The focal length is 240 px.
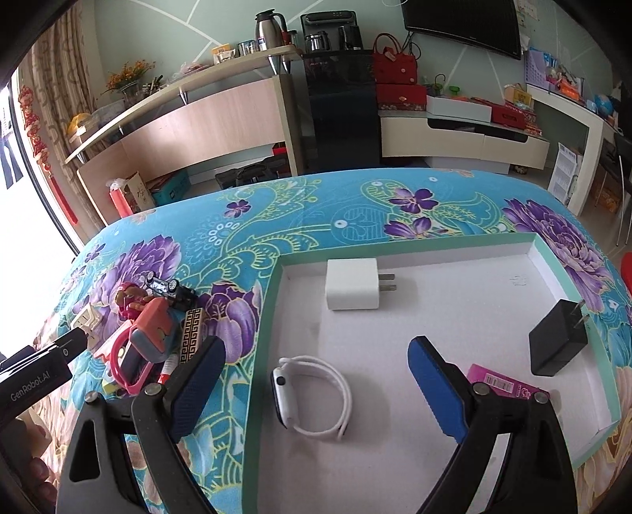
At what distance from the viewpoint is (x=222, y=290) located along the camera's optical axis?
0.241 metres

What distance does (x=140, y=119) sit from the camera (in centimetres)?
115.2

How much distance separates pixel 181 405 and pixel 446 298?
0.205 m

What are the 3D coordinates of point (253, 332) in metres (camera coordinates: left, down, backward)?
(0.054, 0.052, -0.202)

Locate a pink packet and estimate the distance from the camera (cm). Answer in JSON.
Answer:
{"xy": [502, 383], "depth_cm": 11.7}

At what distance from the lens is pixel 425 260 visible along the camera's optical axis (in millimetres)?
215

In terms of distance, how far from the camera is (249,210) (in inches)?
12.77

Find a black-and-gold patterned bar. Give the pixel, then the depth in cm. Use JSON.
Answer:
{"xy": [191, 336], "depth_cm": 19.1}

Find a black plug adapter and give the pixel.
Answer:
(557,344)

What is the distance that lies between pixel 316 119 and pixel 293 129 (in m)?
0.186

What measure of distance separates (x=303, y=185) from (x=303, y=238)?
4.72 inches

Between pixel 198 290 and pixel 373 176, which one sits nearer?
pixel 198 290

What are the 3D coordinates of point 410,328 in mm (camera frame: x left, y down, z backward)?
(-76, 45, -178)

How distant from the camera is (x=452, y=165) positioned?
1.185m

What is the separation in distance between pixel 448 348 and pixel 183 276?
0.935ft

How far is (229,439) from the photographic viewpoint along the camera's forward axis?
136 millimetres

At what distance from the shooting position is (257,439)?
0.398 feet

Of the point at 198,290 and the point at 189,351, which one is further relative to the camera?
the point at 198,290

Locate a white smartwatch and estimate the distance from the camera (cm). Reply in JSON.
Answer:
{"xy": [311, 395], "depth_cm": 15.4}

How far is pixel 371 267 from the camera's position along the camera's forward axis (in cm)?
19.4

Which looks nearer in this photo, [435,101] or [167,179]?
[435,101]

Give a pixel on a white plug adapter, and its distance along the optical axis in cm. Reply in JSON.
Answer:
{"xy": [355, 285], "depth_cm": 18.5}
